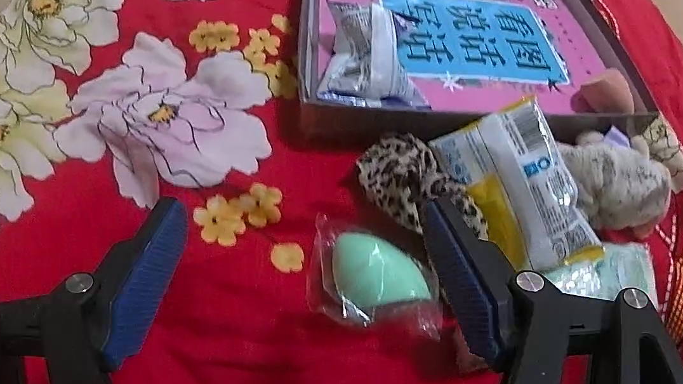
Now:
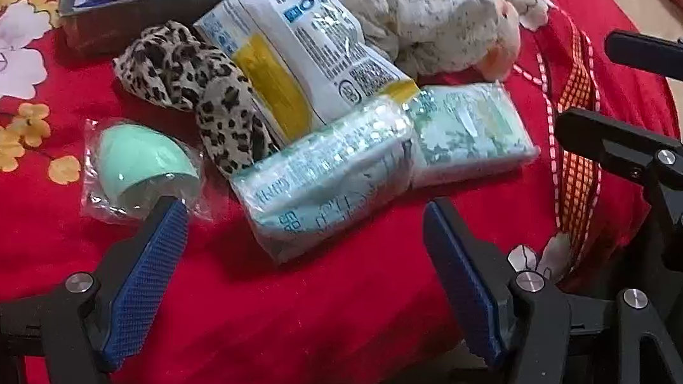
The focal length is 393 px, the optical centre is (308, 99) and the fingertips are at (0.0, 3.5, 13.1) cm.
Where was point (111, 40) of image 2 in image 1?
[341, 132]
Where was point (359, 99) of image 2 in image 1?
[564, 255]
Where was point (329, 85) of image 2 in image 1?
[547, 239]
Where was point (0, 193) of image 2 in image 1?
[212, 265]
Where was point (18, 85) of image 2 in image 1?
[238, 153]
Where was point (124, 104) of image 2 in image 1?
[363, 211]
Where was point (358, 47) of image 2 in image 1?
[573, 211]
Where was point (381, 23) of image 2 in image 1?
[593, 193]
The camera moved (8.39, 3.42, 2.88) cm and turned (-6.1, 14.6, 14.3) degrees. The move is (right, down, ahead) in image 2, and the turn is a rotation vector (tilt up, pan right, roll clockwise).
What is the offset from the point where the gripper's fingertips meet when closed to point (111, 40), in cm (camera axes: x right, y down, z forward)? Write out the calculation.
In image 1: (341, 132)
Lens distortion: too large to triangulate
Depth by eye ≈ 21.9 cm
Right of the camera ≈ -12.2 cm
Down from the camera ≈ -3.6 cm
From the fingertips = (right, down, depth) - fingertips = (-12.2, -3.6, 21.9) - (0.0, 3.5, 13.1) = (-12.2, -7.1, 8.8) cm
Would the fingertips close on that exact spot? no
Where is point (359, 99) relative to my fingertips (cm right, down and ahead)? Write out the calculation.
In image 1: (564, 255)
Lens distortion: too large to triangulate
Depth by eye ≈ 17.9 cm
Right of the camera = (x - centre x) * depth / focal length = (359 - 308) * 17.9 / 393 = 2.3 cm
Down from the camera = (y - centre y) * depth / focal length = (99 - 99) * 17.9 / 393 = 0.0 cm
From the fingertips = (right, down, depth) - fingertips = (2.3, 0.0, 17.9) - (0.0, 3.5, 13.1) = (2.3, -3.5, 4.8) cm
Would the fingertips close on that exact spot? no
